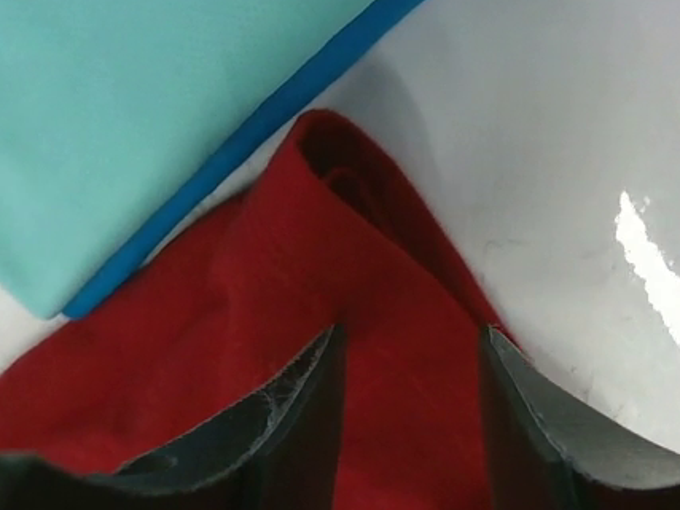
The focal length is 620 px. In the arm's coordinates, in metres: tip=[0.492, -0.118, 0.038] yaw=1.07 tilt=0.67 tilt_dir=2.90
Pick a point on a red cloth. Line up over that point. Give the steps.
Red cloth: pixel (330, 241)
Where the gripper would land: (422, 322)
Error right in the image ~ -0.021 m
Error up in the image ~ 0.024 m
Image right, in the arm's axes = (cos(yaw), sin(yaw)) = (cos(1.07), sin(1.07)) = (0.480, 0.877)
Image up, in the arm's axes = (-sin(yaw), cos(yaw)) = (-0.877, 0.480)
Move = error right * image right + error up * image up = -0.021 * (0.480, 0.877) + 0.024 * (-0.877, 0.480) = (-0.031, -0.007) m
Target = tip + move = (0.492, -0.118) + (-0.031, -0.007) = (0.461, -0.125) m
Length of the move = sqrt((-0.031)**2 + (-0.007)**2) = 0.032 m
Lined up already (within 0.02 m)? 0.032 >= 0.02, so no
